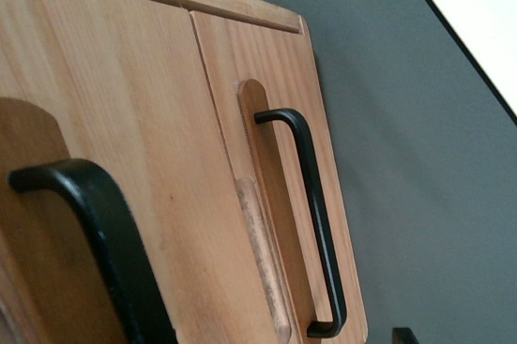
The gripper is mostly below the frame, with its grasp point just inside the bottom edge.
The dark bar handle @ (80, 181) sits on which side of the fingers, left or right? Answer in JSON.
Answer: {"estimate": "left"}
